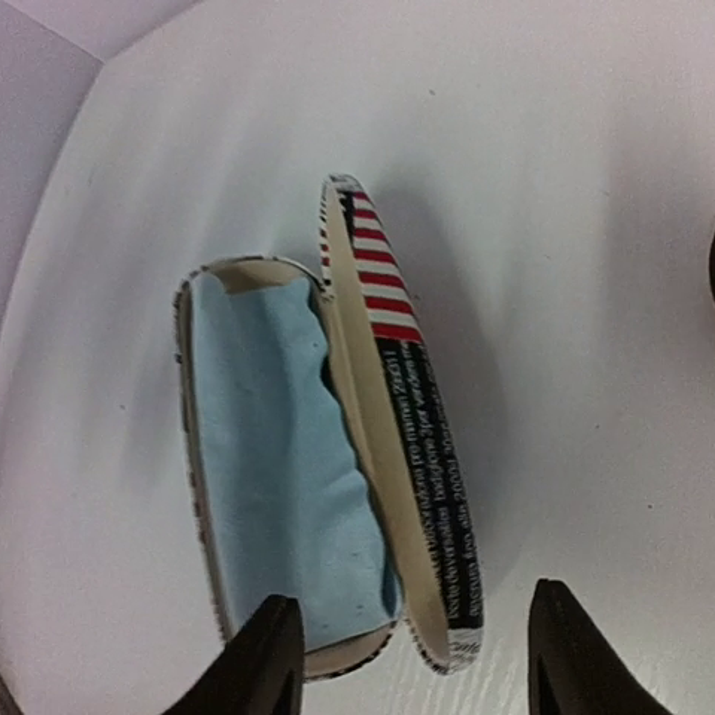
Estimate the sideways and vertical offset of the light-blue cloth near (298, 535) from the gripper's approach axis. It's 3.6 cm left and 4.3 cm down in the gripper's frame.
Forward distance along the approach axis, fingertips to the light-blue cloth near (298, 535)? Estimated 6.5 cm.
